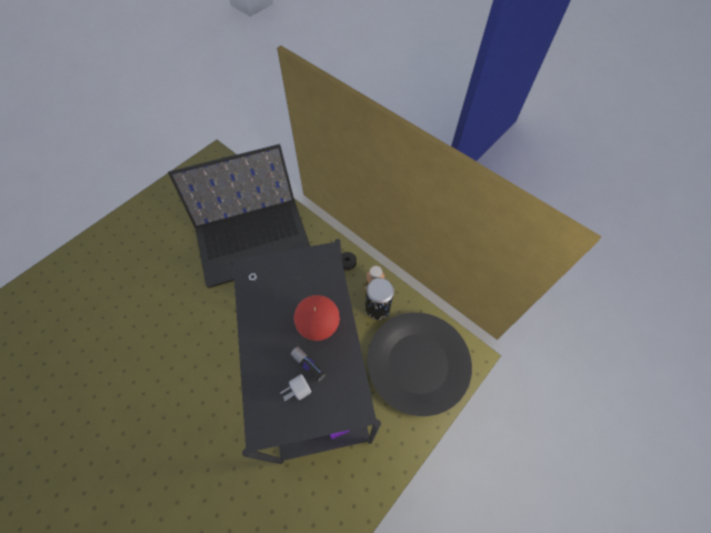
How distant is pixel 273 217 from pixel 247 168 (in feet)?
0.528

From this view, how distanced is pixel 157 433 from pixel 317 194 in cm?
125.5

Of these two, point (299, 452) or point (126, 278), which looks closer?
point (299, 452)

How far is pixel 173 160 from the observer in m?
2.121

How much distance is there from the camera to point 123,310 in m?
1.052

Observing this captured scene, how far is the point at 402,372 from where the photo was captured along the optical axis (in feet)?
3.187

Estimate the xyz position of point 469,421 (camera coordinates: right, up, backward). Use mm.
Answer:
(431, -587, -1502)

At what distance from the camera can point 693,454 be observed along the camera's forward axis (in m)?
1.449

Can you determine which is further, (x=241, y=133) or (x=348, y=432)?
(x=241, y=133)

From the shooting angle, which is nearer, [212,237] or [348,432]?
[348,432]

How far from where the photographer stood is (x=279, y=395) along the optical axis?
636 millimetres

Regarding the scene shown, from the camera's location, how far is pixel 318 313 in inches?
24.79

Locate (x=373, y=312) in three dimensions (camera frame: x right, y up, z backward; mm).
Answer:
(46, -116, -998)

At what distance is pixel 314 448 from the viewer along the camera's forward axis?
2.912ft

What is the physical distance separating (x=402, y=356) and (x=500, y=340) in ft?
2.711

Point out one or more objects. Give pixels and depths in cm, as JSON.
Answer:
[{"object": "plug", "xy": [298, 389], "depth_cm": 61.5}, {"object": "battery", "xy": [308, 364], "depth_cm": 64.2}, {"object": "plate", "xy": [419, 364], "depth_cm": 98.1}, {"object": "can", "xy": [379, 298], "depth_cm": 93.7}]

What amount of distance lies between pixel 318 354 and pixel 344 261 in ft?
1.514

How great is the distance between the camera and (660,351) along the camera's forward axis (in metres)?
1.631
